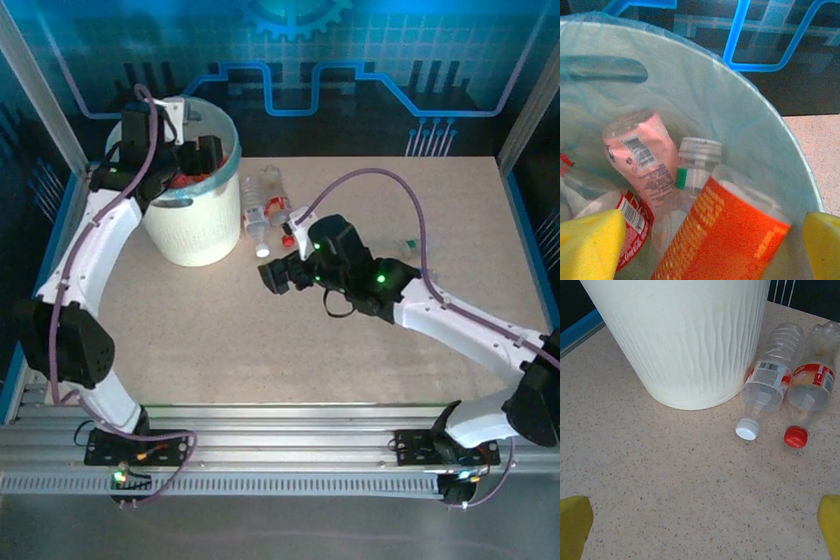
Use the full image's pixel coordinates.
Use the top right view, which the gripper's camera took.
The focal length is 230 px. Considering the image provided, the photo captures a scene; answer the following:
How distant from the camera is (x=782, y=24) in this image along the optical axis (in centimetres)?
35.3

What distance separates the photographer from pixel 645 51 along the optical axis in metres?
0.192

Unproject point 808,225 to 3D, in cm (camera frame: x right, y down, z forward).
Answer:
(4.2, 3.4, 8.7)

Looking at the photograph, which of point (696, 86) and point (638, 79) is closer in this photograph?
point (696, 86)

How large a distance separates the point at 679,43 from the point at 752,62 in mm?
264

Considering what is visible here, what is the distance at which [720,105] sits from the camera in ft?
0.606

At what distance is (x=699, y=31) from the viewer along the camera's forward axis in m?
0.340

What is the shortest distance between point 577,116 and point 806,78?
0.435m

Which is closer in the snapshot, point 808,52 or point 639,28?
point 639,28

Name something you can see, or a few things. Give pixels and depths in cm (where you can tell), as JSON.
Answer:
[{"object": "orange-labelled bottle", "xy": [728, 234]}, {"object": "pink-labelled bottle", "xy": [643, 160], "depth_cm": 21.3}, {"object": "bin", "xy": [716, 93], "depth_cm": 18.3}]

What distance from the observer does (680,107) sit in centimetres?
22.1

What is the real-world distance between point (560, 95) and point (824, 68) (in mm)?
466

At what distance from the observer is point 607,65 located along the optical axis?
0.202m

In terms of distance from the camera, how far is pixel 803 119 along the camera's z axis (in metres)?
0.581

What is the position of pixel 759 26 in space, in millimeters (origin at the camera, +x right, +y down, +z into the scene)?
(94, -178, 350)

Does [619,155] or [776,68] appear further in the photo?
[776,68]

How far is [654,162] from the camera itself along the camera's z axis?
0.215m

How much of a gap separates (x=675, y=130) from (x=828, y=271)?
193mm
